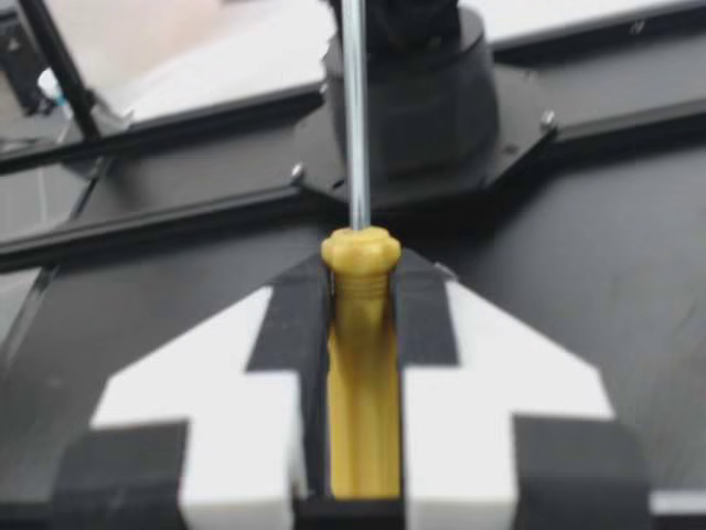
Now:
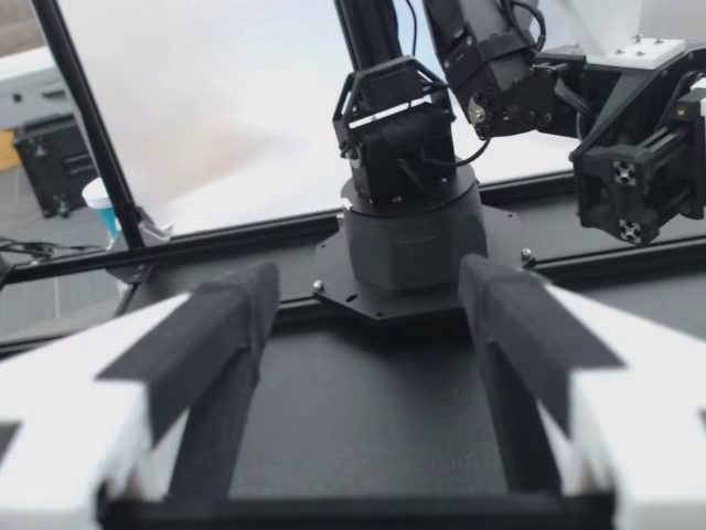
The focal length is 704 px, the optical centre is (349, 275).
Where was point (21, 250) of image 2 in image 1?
out of view
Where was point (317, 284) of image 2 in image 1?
[296, 170]
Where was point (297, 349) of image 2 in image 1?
[275, 248]
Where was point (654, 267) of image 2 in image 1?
[701, 132]
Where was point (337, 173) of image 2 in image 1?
[318, 39]
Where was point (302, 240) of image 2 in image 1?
[282, 120]
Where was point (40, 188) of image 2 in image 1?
[17, 85]
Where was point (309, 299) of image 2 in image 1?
[287, 189]
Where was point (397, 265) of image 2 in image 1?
[390, 142]
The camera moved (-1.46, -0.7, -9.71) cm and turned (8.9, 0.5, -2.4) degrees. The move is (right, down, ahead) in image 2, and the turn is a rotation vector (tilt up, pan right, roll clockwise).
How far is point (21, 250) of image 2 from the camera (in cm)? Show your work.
Match in image 1: out of view, so can't triangulate
Depth ~ 83.2 cm
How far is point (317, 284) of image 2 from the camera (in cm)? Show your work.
Match in image 1: (296, 170)
Lens distortion: small
Corrected for the turn = (296, 170) rotated by (-8.9, -0.5, 2.4) degrees = (293, 278)
Parallax in x = 293 - 317 = -24 px
Pixels from centre = 293 - 349 = -56 px
Depth = (focal length * move right - pixels from centre * move ahead) / parallax = (704 * (-1.46) - (-56) * (-9.71)) / (-24) = (-1027.84 - 543.76) / (-24) = -1571.6 / (-24) = 65.5 cm
